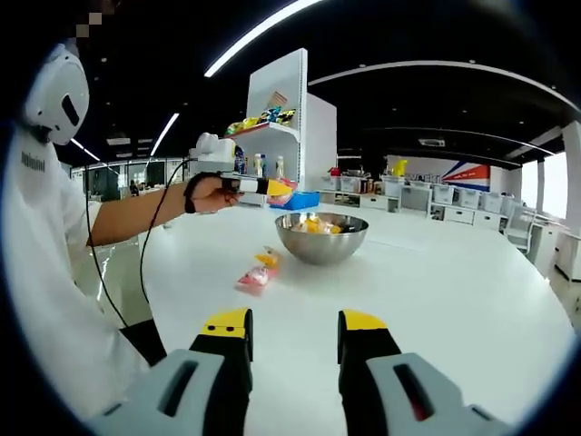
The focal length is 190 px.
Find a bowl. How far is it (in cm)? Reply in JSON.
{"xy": [315, 249], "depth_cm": 33.2}
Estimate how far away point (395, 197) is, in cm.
220.2
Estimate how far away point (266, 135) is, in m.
1.257
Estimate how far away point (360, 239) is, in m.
0.349
